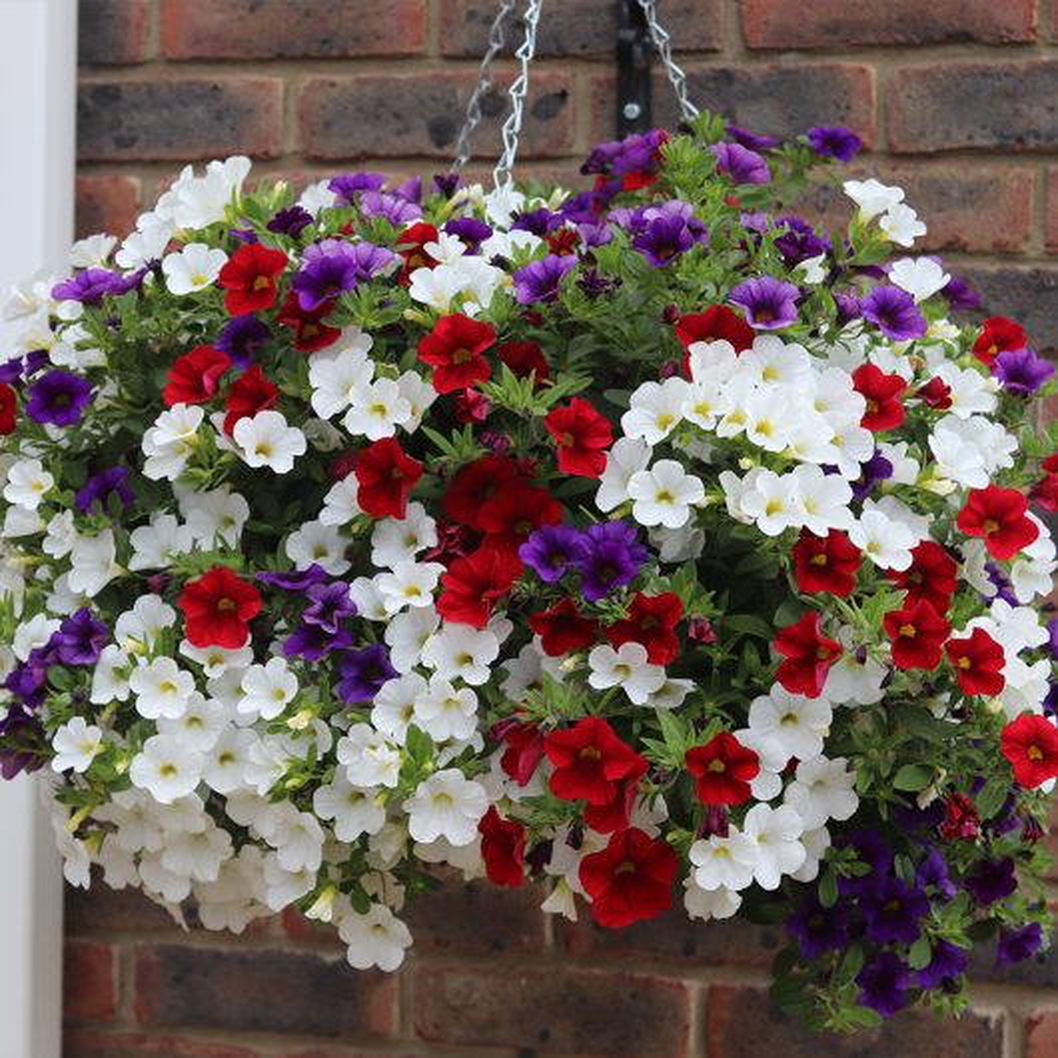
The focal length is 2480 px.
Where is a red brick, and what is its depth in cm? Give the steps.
Pixel: (759, 96)
Edge pixels: (591, 100), (873, 94)
Apparent size = sqrt((873 - 591)**2 + (100 - 94)**2) = 282 px
Physical size ~ 20.1 cm
Distance from the camera = focal length * physical size / apparent size = 2480 * 20.1 / 282 = 176.8 cm
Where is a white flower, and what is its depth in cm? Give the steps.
Pixel: (789, 723)
Edge pixels: (749, 707), (821, 735)
Apparent size = sqrt((821 - 749)**2 + (735 - 707)**2) = 77 px
Physical size ~ 4.0 cm
Distance from the camera = focal length * physical size / apparent size = 2480 * 4.0 / 77 = 128.8 cm
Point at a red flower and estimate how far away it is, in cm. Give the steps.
Pixel: (629, 879)
Edge pixels: (595, 921), (665, 841)
Apparent size = sqrt((665 - 595)**2 + (921 - 841)**2) = 106 px
Physical size ~ 5.5 cm
Distance from the camera = focal length * physical size / apparent size = 2480 * 5.5 / 106 = 128.7 cm
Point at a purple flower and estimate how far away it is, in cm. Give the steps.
Pixel: (94, 286)
Edge pixels: (52, 294), (138, 278)
Apparent size = sqrt((138 - 52)**2 + (294 - 278)**2) = 87 px
Physical size ~ 5.0 cm
Distance from the camera = focal length * physical size / apparent size = 2480 * 5.0 / 87 = 142.5 cm
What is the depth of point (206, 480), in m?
1.35
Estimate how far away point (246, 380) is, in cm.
135.0
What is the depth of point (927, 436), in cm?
139.2
